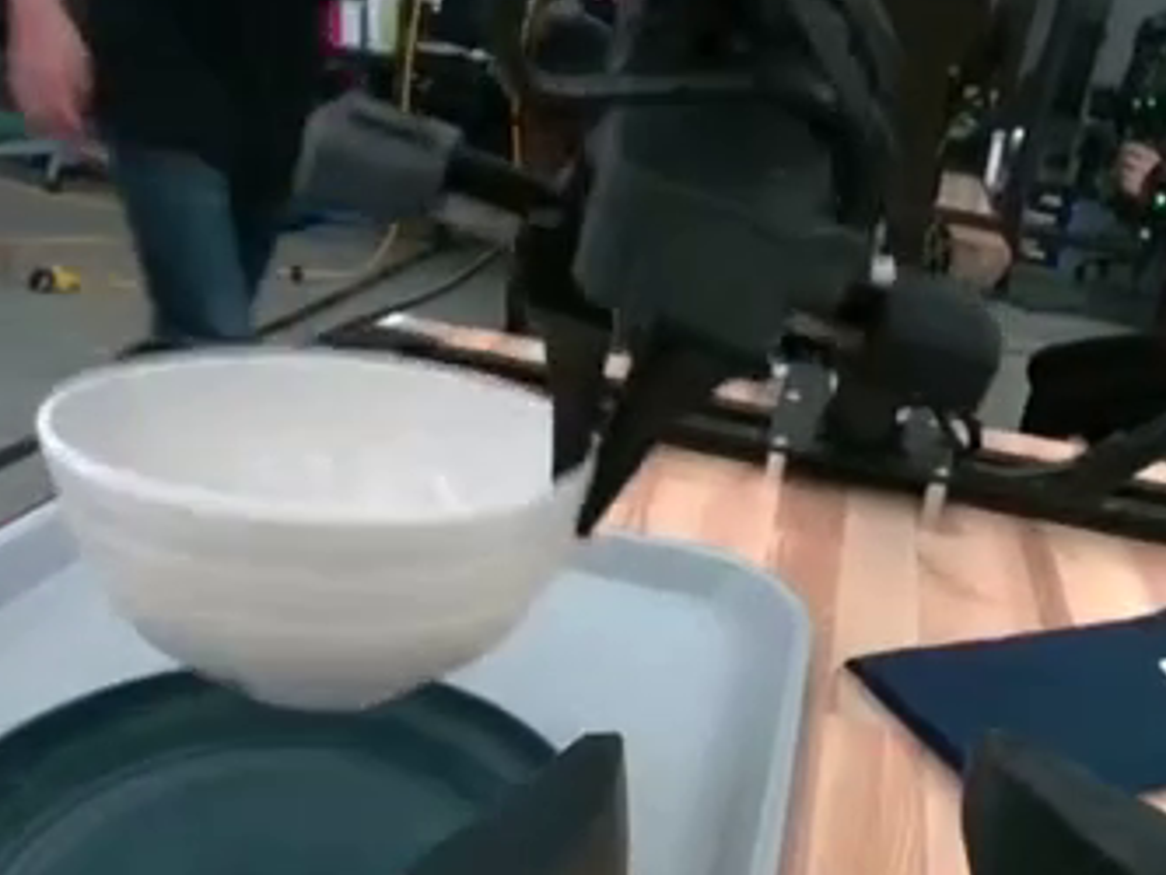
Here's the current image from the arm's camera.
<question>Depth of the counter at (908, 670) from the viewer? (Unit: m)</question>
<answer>0.536 m.</answer>
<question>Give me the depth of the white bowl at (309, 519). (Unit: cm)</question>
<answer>25.4 cm.</answer>
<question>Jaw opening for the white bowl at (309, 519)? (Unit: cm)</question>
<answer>11.9 cm.</answer>
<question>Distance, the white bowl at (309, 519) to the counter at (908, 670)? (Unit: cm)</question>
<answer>34.1 cm.</answer>
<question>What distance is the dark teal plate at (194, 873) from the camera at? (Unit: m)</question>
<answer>0.345 m.</answer>
